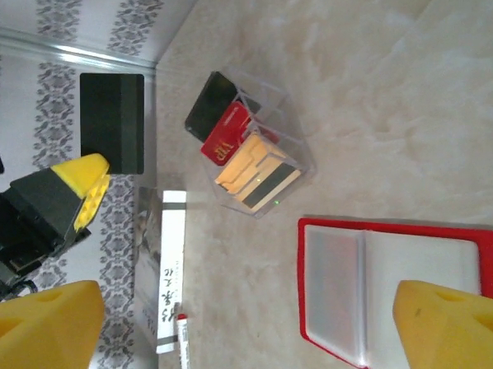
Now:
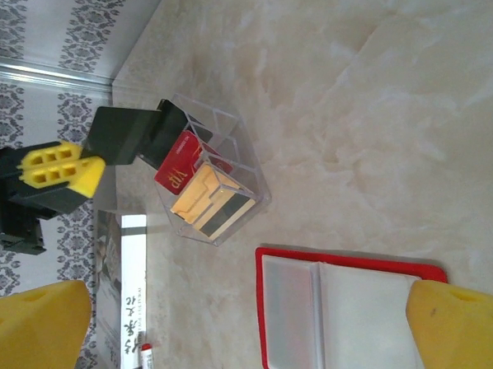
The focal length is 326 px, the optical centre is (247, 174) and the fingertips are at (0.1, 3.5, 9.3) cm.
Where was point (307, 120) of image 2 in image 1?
[358, 91]
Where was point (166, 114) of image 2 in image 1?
[215, 87]
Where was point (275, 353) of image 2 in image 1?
[314, 321]
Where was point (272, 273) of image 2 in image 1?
[315, 241]
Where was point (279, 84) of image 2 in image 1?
[329, 57]
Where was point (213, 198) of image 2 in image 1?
[259, 167]
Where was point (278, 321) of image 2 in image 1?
[318, 290]
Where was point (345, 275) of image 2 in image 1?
[392, 242]
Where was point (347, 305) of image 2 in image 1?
[394, 272]
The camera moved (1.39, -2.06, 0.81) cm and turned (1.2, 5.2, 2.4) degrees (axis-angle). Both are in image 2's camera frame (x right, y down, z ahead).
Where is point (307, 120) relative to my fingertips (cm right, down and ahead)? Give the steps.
Same point in image 1: (358, 91)
Lens distortion: small
Corrected for the turn = (358, 91) rotated by (-1.2, -5.2, -2.4) degrees = (322, 96)
Parallax in y = 96 - 120 = -24 px
Pixels from centre = 96 - 174 = -78 px
Depth = (focal length * move down - pixels from centre * move ahead) / parallax = (326 * (-2.06) - (-78) * 0.81) / (-24) = (-671.56 - (-63.18)) / (-24) = -608.38 / (-24) = 25.3 cm
Right of the camera = (x - centre x) * depth / focal length = (307 - 247) * 25.3 / 326 = 4.7 cm
Down from the camera = (y - centre y) * depth / focal length = (120 - 174) * 25.3 / 326 = -4.2 cm
From the fingertips = (right, down, depth) - fingertips = (4.7, -4.2, 25.3) - (0.1, 3.5, 9.3) = (4.6, -7.7, 16.0) cm
Between the fingers? no
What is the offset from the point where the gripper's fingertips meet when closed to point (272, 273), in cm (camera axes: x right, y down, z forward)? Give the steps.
Same point in image 1: (315, 241)
Lens distortion: small
Corrected for the turn = (315, 241) rotated by (-1.2, -5.2, -2.4) degrees = (288, 245)
Parallax in y = 245 - 273 = -28 px
Pixels from centre = 245 - 174 = 71 px
Depth = (focal length * move down - pixels from centre * move ahead) / parallax = (326 * (-2.06) - 71 * 0.81) / (-28) = (-671.56 - 57.51) / (-28) = -729.07 / (-28) = 26.0 cm
Right of the camera = (x - centre x) * depth / focal length = (272 - 247) * 26.0 / 326 = 2.0 cm
Down from the camera = (y - centre y) * depth / focal length = (273 - 174) * 26.0 / 326 = 7.9 cm
From the fingertips = (right, down, depth) - fingertips = (2.0, 7.9, 26.0) - (0.1, 3.5, 9.3) = (1.9, 4.4, 16.7) cm
Between the fingers? no
